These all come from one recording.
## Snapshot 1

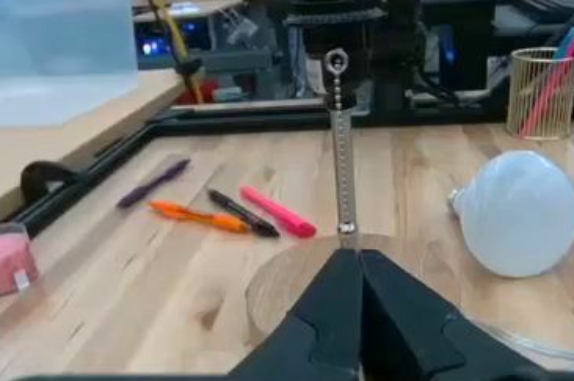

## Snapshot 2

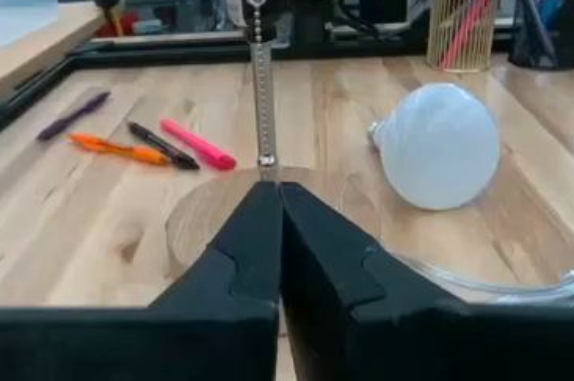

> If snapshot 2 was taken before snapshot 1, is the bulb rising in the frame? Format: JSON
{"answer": "no"}
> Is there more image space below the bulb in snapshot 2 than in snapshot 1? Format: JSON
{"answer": "yes"}
